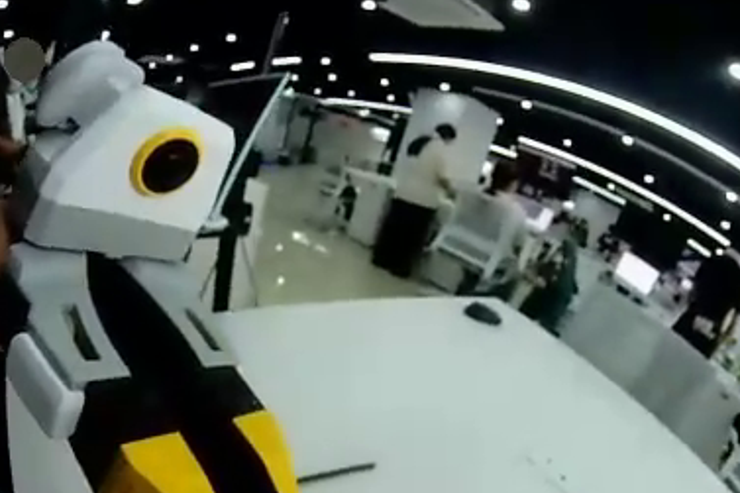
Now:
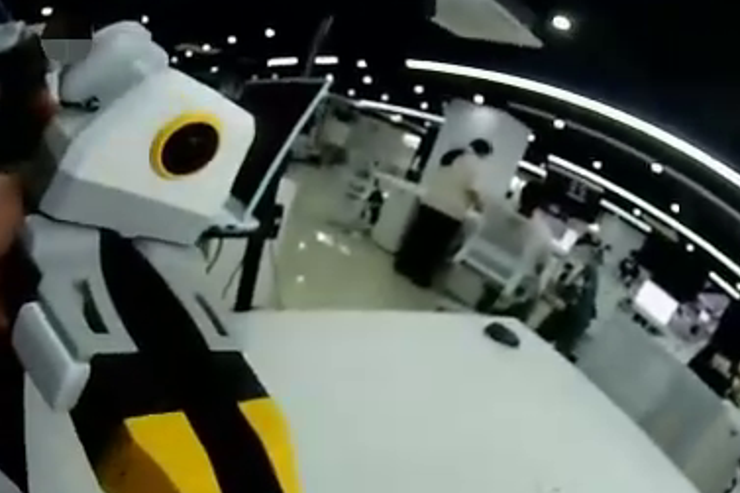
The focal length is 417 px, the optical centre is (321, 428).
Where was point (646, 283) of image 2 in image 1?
[625, 255]
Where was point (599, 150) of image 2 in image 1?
[569, 127]
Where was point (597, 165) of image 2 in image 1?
[567, 143]
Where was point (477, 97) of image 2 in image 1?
[443, 85]
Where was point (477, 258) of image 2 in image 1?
[454, 244]
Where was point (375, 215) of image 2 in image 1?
[350, 210]
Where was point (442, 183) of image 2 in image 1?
[413, 173]
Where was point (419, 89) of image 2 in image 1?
[384, 82]
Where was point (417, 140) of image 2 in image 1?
[386, 133]
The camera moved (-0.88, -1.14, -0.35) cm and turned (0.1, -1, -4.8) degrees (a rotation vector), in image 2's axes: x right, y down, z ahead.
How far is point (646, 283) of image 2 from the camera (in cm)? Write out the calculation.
In image 1: (625, 255)
Lens distortion: too large to triangulate
Estimated depth ≈ 244.9 cm
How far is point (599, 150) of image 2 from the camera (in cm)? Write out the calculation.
In image 1: (569, 127)
Lens distortion: too large to triangulate
Estimated depth ≈ 368.8 cm
